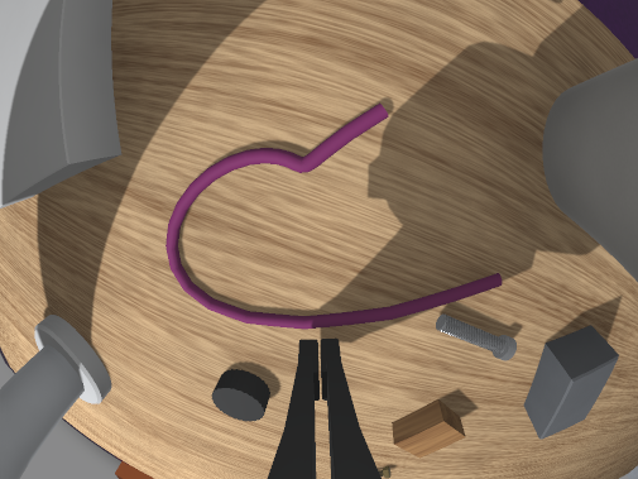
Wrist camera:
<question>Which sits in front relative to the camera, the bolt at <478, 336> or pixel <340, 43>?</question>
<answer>Pixel <340, 43>.</answer>
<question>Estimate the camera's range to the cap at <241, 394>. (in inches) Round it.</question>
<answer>~5 inches.</answer>
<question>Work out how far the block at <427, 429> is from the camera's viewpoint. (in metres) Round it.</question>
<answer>~0.13 metres.</answer>
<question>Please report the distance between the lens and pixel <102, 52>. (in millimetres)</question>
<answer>~85 millimetres.</answer>
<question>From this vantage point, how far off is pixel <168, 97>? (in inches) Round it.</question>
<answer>~4 inches.</answer>
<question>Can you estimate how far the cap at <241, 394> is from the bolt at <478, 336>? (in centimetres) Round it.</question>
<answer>~12 centimetres.</answer>
